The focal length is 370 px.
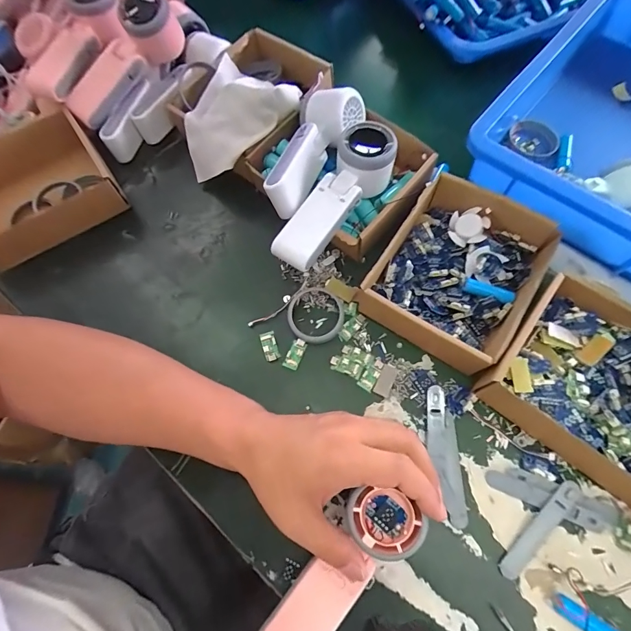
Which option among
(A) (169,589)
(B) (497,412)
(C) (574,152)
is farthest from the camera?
(C) (574,152)

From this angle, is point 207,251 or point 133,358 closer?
point 133,358

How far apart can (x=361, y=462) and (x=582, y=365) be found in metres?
0.23

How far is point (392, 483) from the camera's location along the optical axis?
252 millimetres

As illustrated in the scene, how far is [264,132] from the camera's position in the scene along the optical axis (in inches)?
16.36

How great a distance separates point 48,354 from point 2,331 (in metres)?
0.04

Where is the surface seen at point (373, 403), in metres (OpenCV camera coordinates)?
(0.056, 0.086, 0.357)

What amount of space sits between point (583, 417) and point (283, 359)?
270mm

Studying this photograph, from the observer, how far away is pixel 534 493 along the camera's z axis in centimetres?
31.7

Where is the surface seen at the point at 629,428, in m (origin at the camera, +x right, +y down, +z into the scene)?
(0.265, 0.095, 0.310)

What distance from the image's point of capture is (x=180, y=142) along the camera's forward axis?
0.48m

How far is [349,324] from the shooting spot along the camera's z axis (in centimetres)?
38.5

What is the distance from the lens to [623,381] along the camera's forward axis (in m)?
0.32

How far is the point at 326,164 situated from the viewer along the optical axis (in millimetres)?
408

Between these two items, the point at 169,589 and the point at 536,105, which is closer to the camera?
the point at 169,589

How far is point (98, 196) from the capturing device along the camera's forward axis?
0.40 metres

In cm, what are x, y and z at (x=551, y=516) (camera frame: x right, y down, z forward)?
(19.8, 16.9, 30.7)

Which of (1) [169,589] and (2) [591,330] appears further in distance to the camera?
(1) [169,589]

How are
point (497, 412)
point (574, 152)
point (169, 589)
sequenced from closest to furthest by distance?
1. point (497, 412)
2. point (169, 589)
3. point (574, 152)

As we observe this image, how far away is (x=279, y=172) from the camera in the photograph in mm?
356

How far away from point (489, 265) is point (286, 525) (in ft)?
1.00

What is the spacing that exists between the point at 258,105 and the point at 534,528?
0.49 m

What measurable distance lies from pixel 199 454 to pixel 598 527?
336mm
